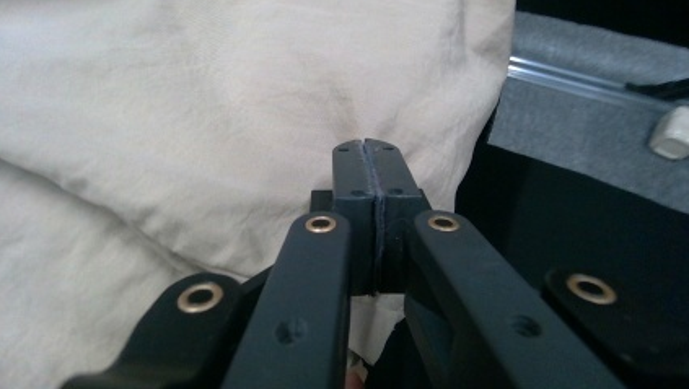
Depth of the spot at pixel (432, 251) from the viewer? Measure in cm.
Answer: The spot at pixel (432, 251) sits about 7.1 centimetres away.
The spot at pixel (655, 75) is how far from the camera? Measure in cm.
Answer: The camera is 102.3 centimetres from the spot at pixel (655, 75).
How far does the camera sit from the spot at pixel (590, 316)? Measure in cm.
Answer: Its depth is about 5.6 centimetres.
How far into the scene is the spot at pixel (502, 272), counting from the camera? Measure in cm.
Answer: Close to 6.4 centimetres.
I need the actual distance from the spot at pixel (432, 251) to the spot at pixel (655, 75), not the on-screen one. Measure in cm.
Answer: Straight line: 135.1 centimetres.
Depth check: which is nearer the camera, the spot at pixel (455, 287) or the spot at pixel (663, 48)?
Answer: The closer one is the spot at pixel (455, 287).
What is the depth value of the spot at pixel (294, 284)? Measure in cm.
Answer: Around 6.2 centimetres.
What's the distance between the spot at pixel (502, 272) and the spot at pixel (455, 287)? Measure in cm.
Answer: Roughly 1.0 centimetres.
